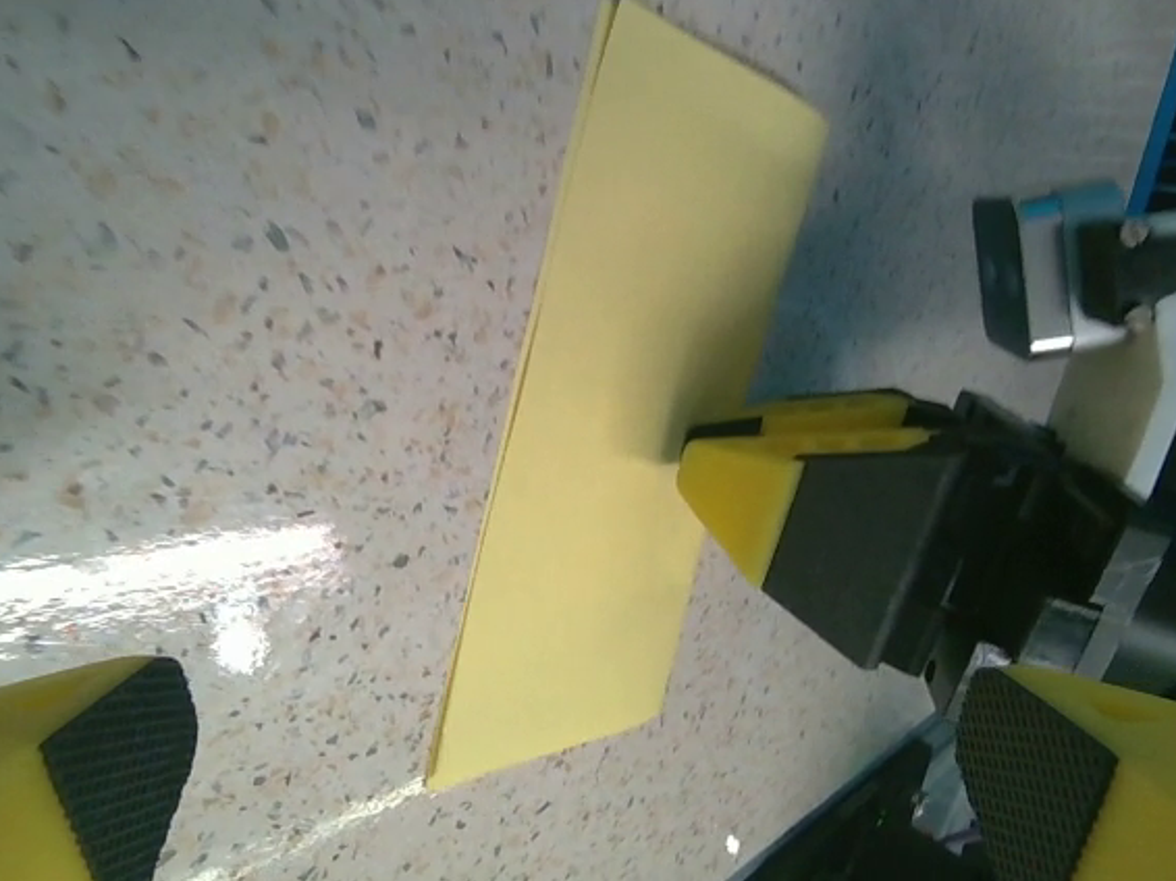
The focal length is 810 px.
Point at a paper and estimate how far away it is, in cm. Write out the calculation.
Position in the image: (695, 154)
Edge pixels: (552, 751), (717, 53)
Size in pixels = sqrt((717 - 552)^2 + (751 - 53)^2) = 717 px
True size ≈ 19.7 cm
Depth = focal length * true size / size in pixels = 810 * 19.7 / 717 = 22.3 cm
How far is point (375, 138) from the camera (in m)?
0.145
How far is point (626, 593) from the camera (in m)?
0.240
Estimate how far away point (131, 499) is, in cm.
13.2
